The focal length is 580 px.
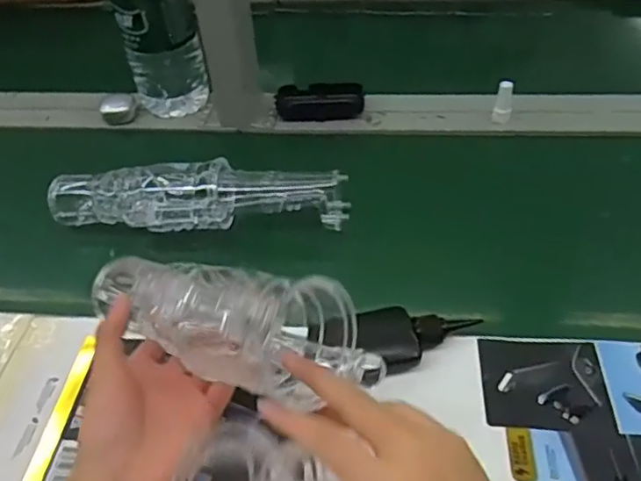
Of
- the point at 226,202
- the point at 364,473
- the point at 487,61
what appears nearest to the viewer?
the point at 364,473

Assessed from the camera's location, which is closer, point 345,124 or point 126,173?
point 126,173

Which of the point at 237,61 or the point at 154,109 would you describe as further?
the point at 154,109

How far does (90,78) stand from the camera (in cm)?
110.9

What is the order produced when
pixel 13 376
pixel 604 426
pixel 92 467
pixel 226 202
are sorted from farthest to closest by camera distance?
pixel 226 202
pixel 13 376
pixel 604 426
pixel 92 467

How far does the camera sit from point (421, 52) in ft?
3.137

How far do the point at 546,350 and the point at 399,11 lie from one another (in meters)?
0.643

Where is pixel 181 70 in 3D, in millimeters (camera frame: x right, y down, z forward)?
(-176, -215, 739)

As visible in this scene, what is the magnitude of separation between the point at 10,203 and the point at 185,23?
1.988 feet

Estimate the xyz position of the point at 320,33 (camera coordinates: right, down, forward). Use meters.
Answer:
(0.001, -0.343, 0.968)

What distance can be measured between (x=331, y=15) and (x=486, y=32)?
9.77 inches

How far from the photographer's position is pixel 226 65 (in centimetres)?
67.1

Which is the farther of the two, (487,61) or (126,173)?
(487,61)

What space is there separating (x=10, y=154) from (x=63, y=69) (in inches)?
8.22

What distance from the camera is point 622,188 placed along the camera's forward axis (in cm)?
85.6

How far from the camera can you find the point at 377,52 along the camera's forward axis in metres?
0.964

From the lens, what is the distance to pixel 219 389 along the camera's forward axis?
15.38 inches

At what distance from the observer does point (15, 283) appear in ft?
3.721

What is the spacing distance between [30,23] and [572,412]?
3.539ft

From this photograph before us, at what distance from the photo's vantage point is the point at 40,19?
104.5 cm

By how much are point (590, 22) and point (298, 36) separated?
44.8 centimetres

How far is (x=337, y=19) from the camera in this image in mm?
948

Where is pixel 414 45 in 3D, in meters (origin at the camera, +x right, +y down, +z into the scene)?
(0.154, -0.319, 0.953)
